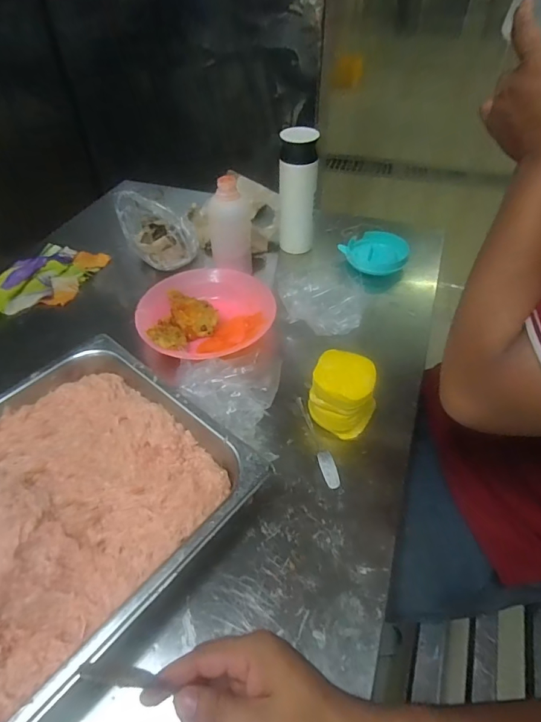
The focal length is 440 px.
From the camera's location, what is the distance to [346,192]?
1.984m

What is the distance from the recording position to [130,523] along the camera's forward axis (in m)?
0.444

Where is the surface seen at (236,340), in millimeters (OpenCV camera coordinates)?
(-55, -32, 698)

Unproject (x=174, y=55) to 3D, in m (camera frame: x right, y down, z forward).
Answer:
(-0.480, -1.517, 2.169)

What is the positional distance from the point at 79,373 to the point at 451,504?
1.712 ft

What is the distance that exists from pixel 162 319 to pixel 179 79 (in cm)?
208.9

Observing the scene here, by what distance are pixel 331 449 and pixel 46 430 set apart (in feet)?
1.156

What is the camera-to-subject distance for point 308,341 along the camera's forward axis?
2.319 feet

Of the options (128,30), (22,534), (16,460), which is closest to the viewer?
(22,534)

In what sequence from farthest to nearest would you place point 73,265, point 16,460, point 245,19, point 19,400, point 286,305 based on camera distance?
point 245,19
point 73,265
point 286,305
point 19,400
point 16,460

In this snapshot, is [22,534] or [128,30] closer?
[22,534]

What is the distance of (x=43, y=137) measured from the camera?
178.6cm

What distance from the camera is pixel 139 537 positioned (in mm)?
442

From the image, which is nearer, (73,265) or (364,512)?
(364,512)

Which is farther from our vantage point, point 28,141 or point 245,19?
point 245,19

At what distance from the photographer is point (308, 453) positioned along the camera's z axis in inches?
21.67

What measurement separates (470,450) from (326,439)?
0.594ft

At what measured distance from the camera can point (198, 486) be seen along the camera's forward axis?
1.541ft

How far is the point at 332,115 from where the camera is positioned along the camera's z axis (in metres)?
1.763

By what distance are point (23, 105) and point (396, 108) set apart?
1447 mm

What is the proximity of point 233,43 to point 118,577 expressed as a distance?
2732 mm

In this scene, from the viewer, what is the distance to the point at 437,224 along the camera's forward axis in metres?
1.864

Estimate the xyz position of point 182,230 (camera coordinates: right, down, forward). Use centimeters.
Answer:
(-16.2, -23.9, 79.7)
